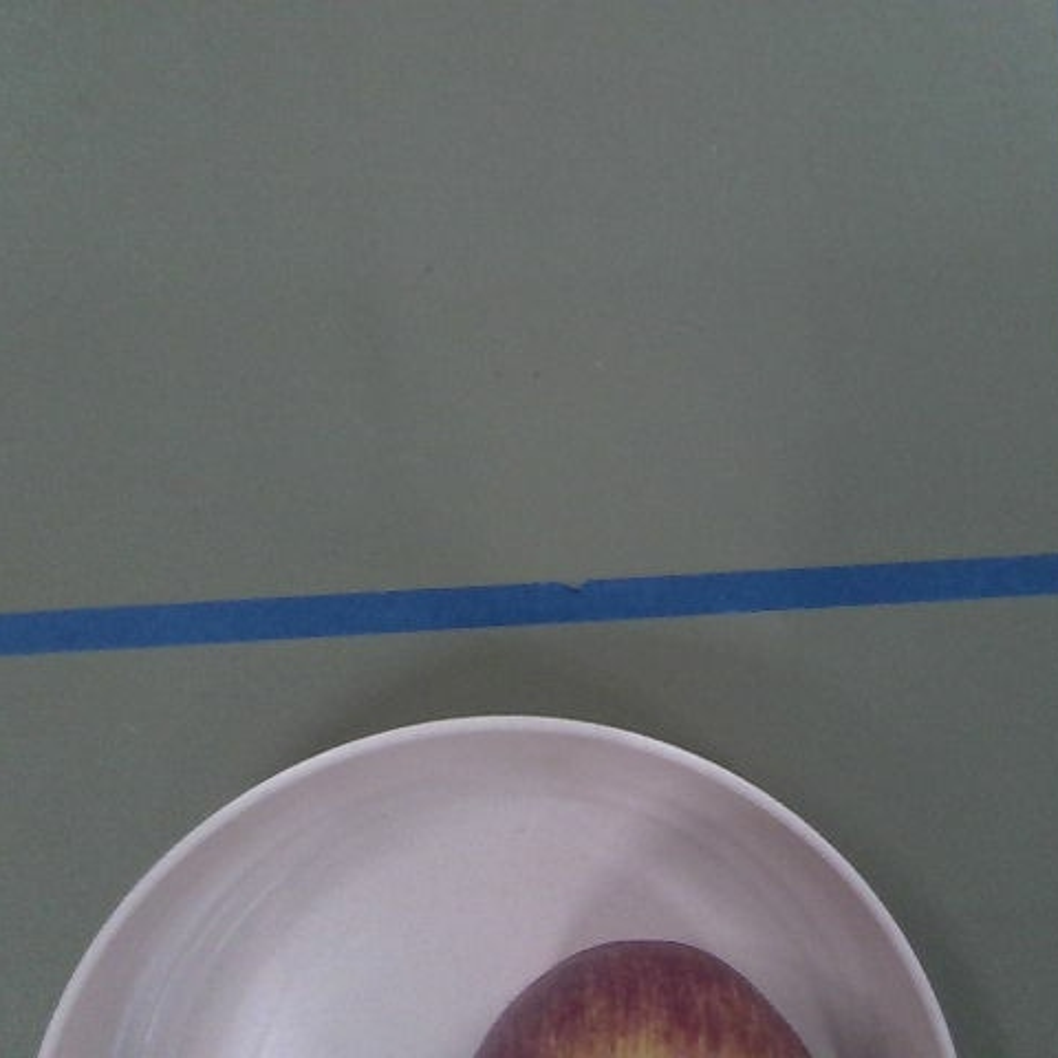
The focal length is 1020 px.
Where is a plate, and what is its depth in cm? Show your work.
Pixel: (371, 902)
Opposite edges: (137, 887), (867, 887)
Apparent span = 867 − 137 = 730 px
Real span ≈ 15.2 cm
Depth = focal length × real span / apparent span = 1020 × 15.2 / 730 = 21.2 cm
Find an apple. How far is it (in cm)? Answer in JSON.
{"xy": [624, 997], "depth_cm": 19.4}
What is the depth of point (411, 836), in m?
0.230
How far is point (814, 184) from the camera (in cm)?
24.8
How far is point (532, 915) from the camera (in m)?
0.233
